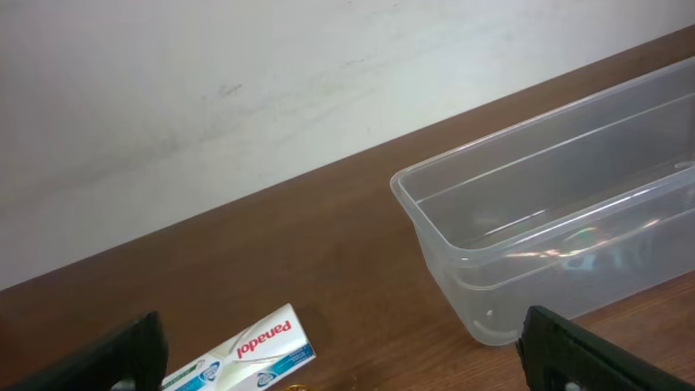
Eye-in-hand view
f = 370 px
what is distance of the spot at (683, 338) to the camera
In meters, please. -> 0.227 m
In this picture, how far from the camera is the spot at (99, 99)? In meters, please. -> 0.520 m
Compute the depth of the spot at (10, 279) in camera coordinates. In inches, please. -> 23.8 in
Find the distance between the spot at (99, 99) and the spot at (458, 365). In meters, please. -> 0.567 m
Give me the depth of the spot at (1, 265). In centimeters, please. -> 59.3 cm
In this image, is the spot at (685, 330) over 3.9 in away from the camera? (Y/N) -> Y
